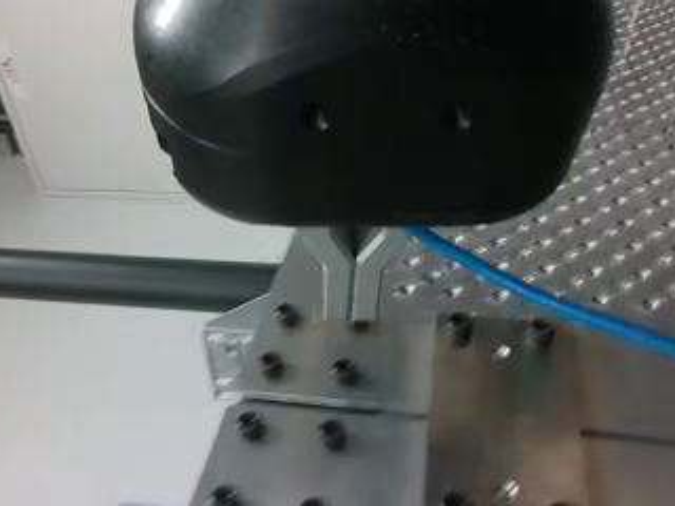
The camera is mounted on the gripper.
> farther from camera: the surface at x=669, y=232 or the surface at x=150, y=370?
the surface at x=150, y=370
> Along the viewing direction, how far away is the surface at x=633, y=445?
0.219 m
> So how far away from us is the surface at x=247, y=439 in this picture?
0.227 m
> Distance of the surface at x=600, y=184 relative to the surface at x=395, y=359?
0.171 m
> Give the depth of the surface at x=600, y=184 relative to the camera.
0.352 m
